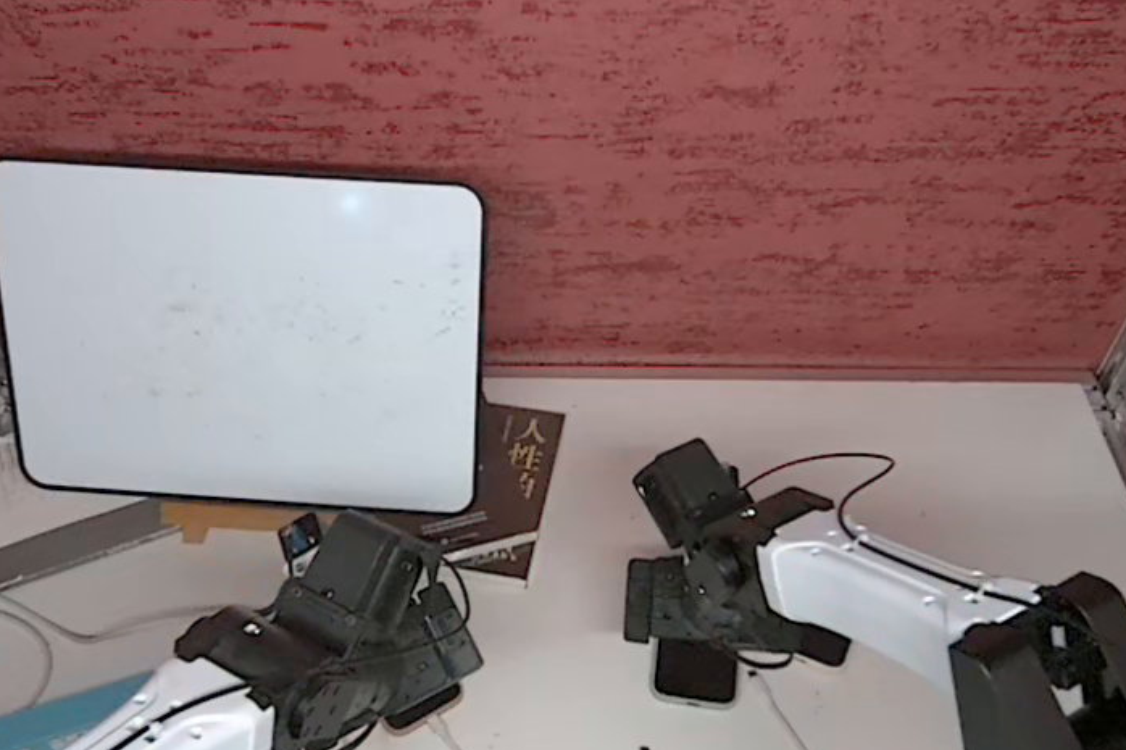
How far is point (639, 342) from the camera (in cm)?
124.2
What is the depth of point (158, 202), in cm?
102.0
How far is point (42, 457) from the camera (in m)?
1.069
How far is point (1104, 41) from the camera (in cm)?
98.1
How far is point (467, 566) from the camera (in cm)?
106.4
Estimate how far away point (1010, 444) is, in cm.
119.5
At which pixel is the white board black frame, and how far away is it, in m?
(170, 331), 1.007 m
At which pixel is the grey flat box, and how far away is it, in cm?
(10, 536), 109.1 cm
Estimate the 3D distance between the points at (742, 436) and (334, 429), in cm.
43.6
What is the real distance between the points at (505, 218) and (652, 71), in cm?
20.0
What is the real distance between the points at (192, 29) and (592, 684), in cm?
64.3
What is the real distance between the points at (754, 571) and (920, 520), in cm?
46.3
